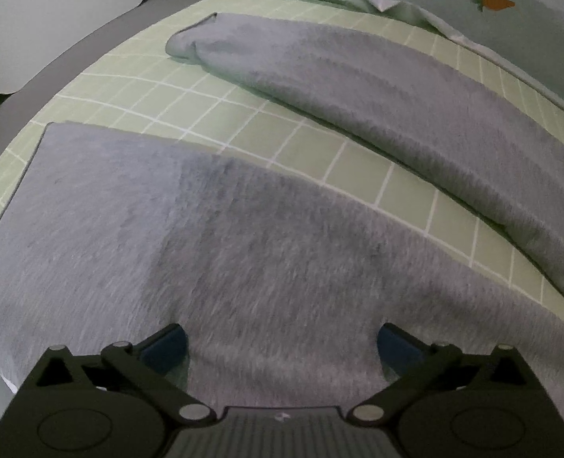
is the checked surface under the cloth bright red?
No, it's pale green.

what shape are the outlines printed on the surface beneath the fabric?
They're squares, formed by a grid of white lines.

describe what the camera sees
Grey fabric is spread over a pale green surface with a white grid, with a black two-fingered gripper at the bottom of the view.

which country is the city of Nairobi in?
Nairobi is in Kenya.

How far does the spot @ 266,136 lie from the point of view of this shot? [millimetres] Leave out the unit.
220

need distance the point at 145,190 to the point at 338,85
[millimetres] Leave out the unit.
196

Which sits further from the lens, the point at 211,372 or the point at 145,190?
point at 145,190

